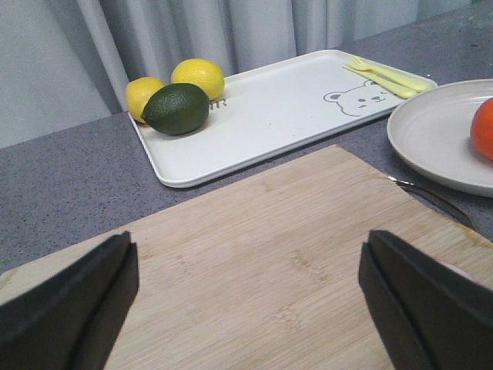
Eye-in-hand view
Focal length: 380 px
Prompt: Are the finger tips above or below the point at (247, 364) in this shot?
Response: above

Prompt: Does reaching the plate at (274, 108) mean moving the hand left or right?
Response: right

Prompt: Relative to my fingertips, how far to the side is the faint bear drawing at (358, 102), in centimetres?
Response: right by 15.3 centimetres

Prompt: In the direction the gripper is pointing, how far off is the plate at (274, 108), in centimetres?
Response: 41.9 centimetres

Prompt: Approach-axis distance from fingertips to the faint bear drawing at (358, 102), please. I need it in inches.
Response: 15.8 inches

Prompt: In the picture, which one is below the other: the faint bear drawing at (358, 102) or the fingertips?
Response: the fingertips

